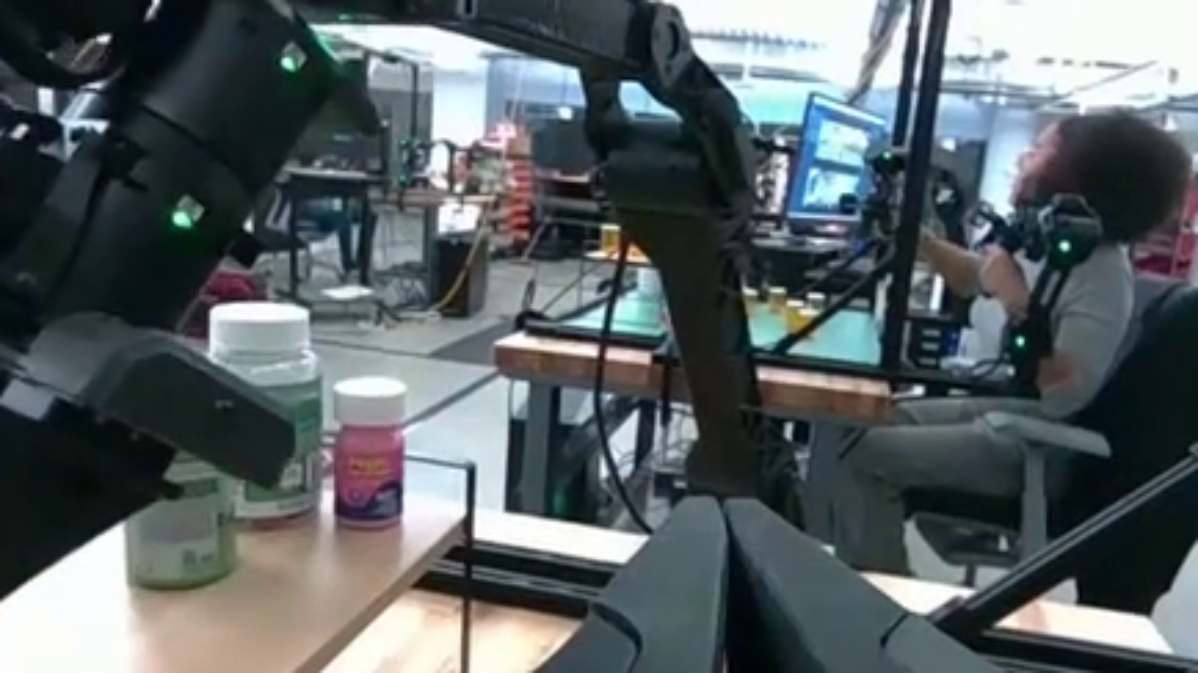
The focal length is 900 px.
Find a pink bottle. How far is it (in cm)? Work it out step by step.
Position in the image: (368, 395)
Edge pixels: (368, 379), (368, 528)
Size in pixels = 528 - 379 = 149 px
Actual size ~ 8.3 cm
Distance = focal length * actual size / size in pixels = 900 * 8.3 / 149 = 50.1 cm
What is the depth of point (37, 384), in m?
0.224
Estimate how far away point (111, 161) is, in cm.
22.2
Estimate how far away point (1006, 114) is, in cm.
463.1
